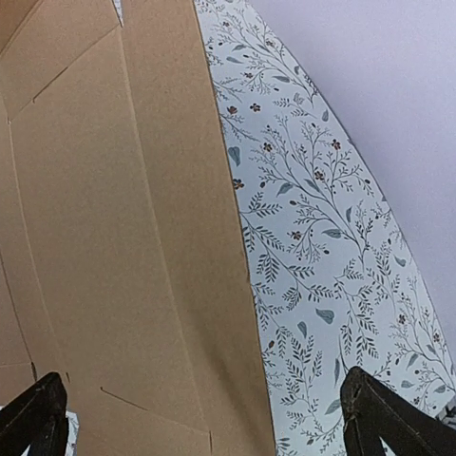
The cardboard near [102, 261], relative to the gripper: left side or right side?
left
How far does the hand need to go straight ahead to be even with the cardboard near [102, 261], in cm? No need to be exact.
11 centimetres
